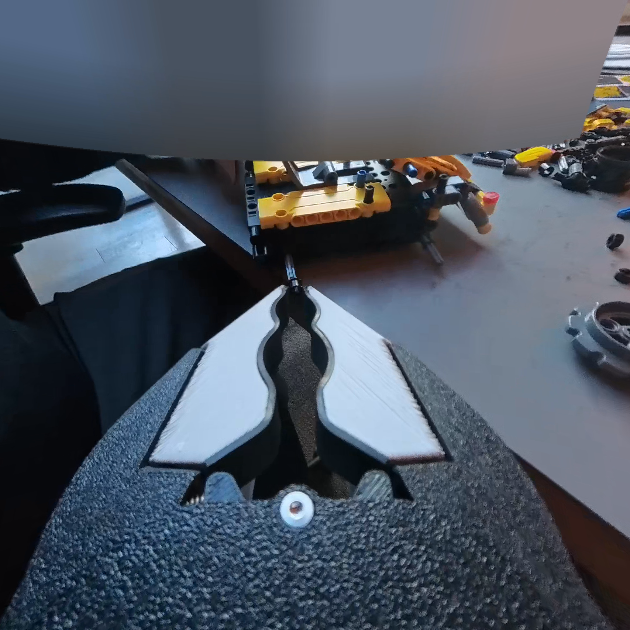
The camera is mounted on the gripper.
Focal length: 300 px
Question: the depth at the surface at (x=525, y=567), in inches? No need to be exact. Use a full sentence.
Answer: The surface at (x=525, y=567) lies at roughly 2in from the camera.

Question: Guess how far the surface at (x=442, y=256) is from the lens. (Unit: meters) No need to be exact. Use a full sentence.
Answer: The estimated depth of the surface at (x=442, y=256) from the camera is 0.18m.

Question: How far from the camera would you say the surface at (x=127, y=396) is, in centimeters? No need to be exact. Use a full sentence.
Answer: The depth of the surface at (x=127, y=396) is 22cm.

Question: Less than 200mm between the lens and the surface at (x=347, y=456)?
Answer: yes

